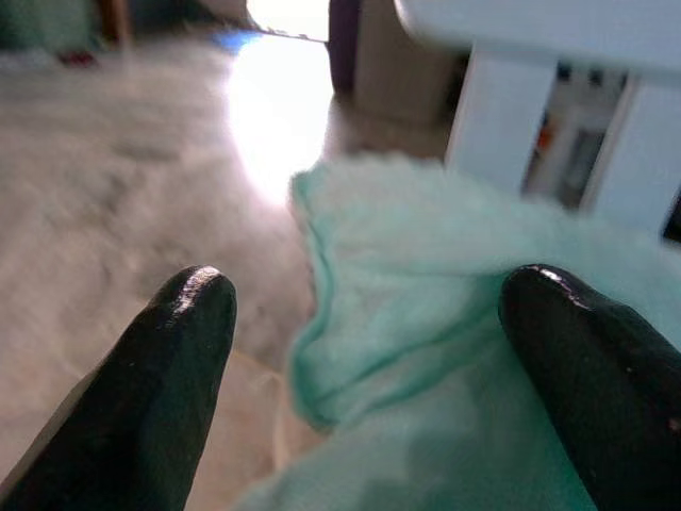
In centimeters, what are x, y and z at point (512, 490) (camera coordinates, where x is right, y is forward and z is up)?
(3.2, 8.3, -4.6)

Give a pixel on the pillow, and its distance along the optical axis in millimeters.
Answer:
(426,352), 112 millimeters

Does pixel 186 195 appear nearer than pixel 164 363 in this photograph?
No

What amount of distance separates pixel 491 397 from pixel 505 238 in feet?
0.166

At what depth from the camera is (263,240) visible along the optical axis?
33.96 inches

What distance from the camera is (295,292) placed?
30.24 inches

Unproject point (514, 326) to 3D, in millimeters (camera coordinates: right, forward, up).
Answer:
(37, 95, -16)

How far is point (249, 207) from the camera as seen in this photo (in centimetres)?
94.4

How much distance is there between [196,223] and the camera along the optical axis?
86.8 centimetres

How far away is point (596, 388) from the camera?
0.231 feet

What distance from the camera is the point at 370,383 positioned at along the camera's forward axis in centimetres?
11.4

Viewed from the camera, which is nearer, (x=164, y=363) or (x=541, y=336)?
(x=164, y=363)

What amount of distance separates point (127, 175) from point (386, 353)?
100.1 centimetres

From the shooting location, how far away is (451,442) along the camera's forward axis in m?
0.092

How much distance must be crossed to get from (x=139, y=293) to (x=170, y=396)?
0.723 metres

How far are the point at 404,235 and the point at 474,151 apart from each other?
0.474ft

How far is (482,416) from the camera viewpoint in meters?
0.094

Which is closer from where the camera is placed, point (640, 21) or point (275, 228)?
point (640, 21)
